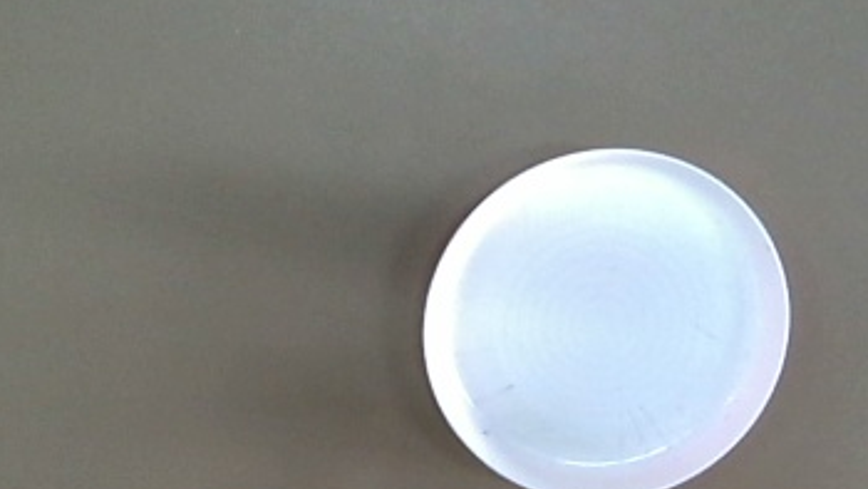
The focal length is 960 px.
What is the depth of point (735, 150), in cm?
47.2
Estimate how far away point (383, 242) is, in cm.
48.5
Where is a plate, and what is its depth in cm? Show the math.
Pixel: (608, 299)
Opposite edges: (425, 325), (787, 325)
Size in the image = 787 - 425 = 362 px
Actual size ≈ 18.4 cm
Depth = focal length · actual size / size in the image = 960 · 18.4 / 362 = 48.8 cm
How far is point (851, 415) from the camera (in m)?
0.517
